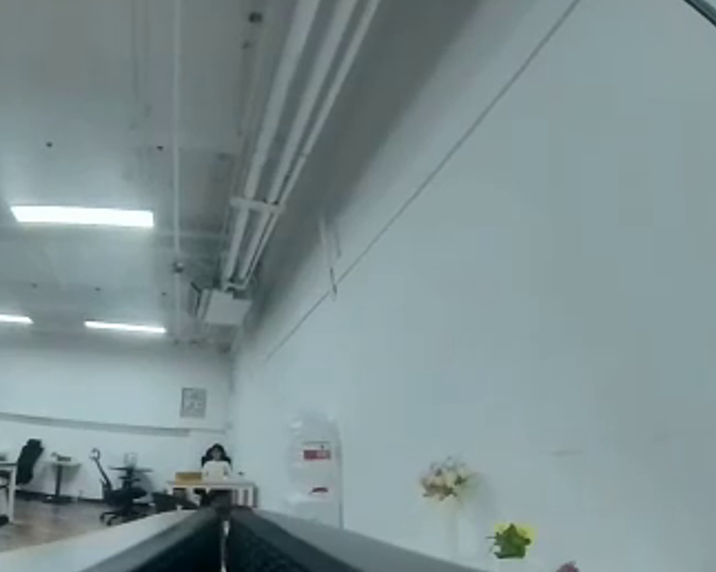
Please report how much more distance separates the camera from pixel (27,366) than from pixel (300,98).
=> 1.94 m
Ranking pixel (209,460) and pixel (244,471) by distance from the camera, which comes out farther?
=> pixel (209,460)
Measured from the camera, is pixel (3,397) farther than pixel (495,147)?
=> yes
